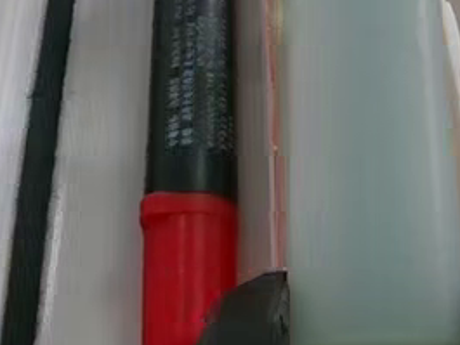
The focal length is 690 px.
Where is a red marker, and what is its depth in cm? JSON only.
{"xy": [188, 120], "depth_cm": 12.7}
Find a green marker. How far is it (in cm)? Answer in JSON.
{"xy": [365, 221], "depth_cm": 9.8}
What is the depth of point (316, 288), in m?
0.098
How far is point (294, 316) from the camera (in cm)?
9.9
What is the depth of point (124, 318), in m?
0.123
